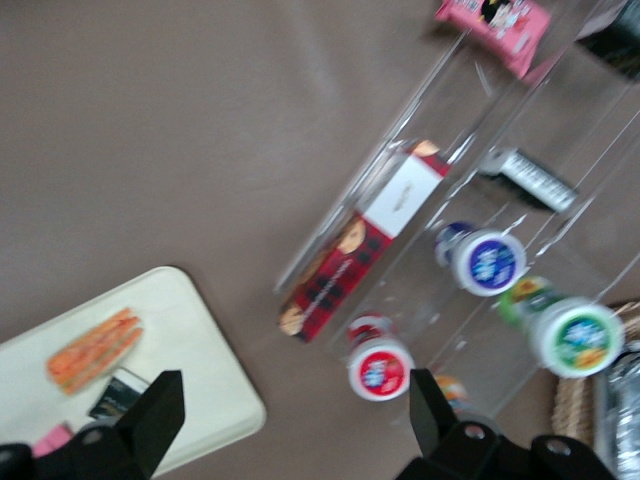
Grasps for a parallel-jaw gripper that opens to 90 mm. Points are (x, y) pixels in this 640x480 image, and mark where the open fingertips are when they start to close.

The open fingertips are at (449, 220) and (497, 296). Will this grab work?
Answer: Yes

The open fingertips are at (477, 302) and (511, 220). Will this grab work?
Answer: Yes

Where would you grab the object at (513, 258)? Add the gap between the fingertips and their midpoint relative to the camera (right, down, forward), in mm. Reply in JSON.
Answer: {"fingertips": [[455, 291], [500, 220]], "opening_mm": 77, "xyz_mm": [142, 15, 356]}

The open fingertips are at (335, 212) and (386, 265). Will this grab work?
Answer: Yes

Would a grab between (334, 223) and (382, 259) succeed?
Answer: Yes

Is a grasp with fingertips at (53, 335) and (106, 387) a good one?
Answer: Yes

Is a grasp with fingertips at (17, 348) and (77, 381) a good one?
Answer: No

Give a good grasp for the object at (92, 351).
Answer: [[51, 343], [111, 375]]

